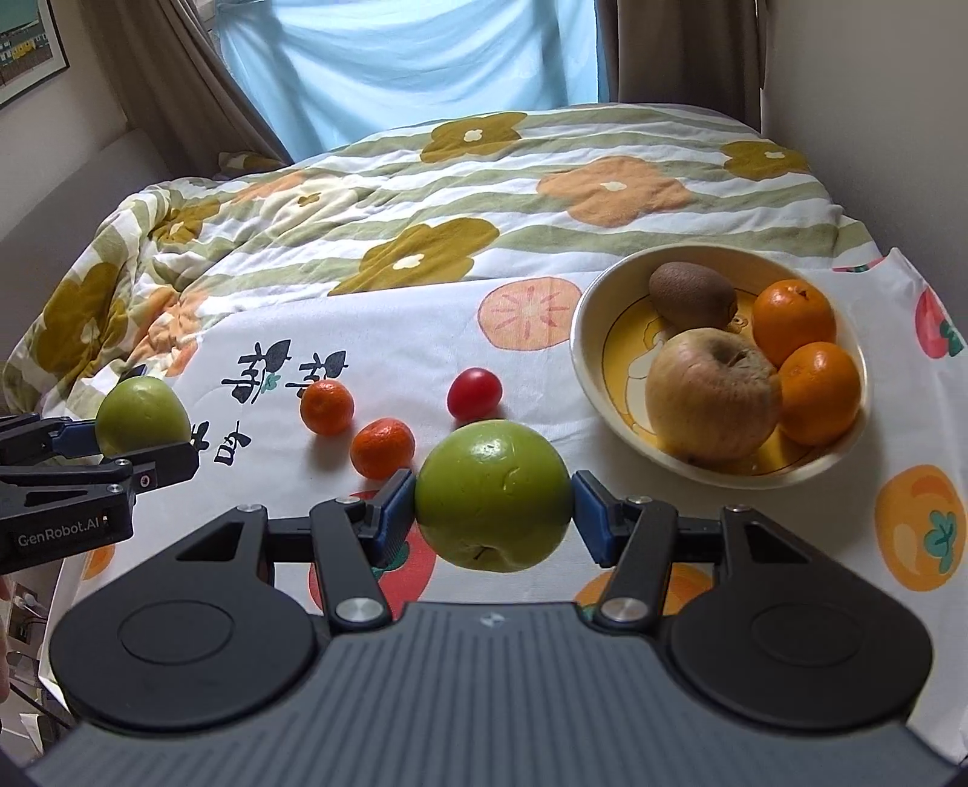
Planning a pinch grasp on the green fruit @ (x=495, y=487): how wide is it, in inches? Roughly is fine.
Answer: 2 inches
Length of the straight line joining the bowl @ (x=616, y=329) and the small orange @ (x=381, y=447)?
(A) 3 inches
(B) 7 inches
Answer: B
